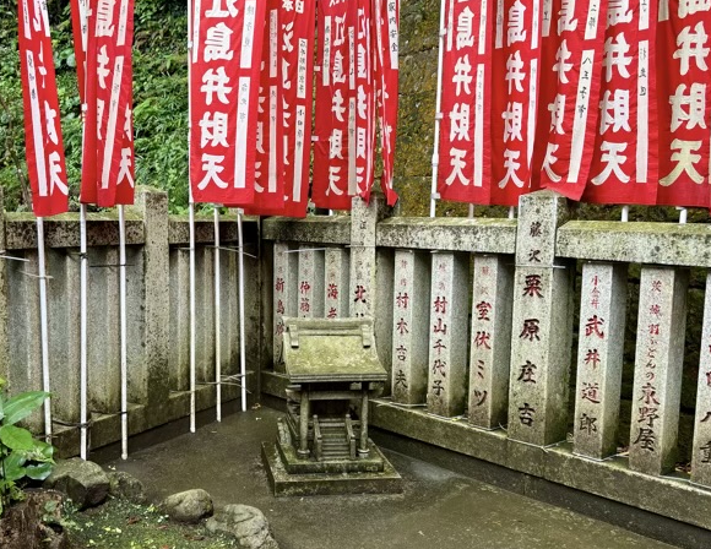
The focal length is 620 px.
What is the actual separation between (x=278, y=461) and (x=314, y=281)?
7.56 feet

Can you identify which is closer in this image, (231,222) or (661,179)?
(661,179)

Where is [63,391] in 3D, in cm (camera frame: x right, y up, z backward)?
(-273, -109, -572)

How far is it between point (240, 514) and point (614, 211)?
16.2 feet

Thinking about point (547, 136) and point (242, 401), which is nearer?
point (547, 136)

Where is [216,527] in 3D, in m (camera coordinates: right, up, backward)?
(-1.02, -1.85, -4.52)

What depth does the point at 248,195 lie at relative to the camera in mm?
5962

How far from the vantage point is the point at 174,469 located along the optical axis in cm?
591

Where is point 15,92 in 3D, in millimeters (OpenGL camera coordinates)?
(-7795, 4171, -13907)

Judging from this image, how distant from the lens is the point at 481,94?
5553 millimetres

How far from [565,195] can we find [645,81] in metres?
1.03

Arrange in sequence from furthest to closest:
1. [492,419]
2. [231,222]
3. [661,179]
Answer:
[231,222]
[492,419]
[661,179]

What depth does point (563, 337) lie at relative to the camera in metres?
5.40

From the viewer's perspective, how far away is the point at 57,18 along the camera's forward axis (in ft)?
51.4

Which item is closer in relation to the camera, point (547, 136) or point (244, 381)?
point (547, 136)

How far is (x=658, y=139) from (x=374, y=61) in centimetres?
290

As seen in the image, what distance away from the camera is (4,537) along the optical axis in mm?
3628

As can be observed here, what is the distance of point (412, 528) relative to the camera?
16.1 ft

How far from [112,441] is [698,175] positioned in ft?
18.6

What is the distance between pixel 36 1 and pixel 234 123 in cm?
189

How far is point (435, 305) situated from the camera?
6080 mm

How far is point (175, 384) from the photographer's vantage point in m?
6.91

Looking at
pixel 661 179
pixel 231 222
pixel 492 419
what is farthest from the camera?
pixel 231 222
